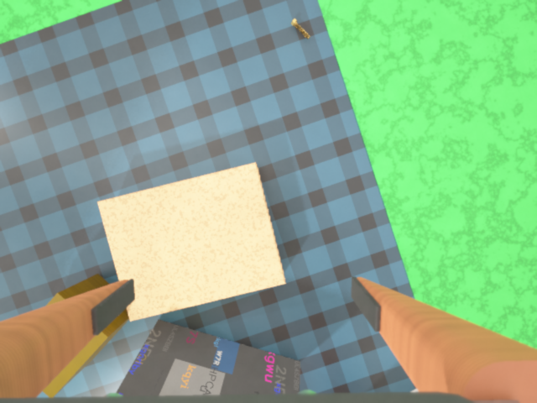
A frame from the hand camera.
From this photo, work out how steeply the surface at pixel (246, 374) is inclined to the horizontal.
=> 62 deg
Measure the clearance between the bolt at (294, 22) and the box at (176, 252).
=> 4.4 in
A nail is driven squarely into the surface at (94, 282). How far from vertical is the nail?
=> 90 deg
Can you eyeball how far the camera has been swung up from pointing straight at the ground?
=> 2 deg
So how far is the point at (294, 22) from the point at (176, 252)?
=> 8.1 in
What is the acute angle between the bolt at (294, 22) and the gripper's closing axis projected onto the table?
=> 45 deg
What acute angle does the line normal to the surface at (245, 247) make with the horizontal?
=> 90 deg
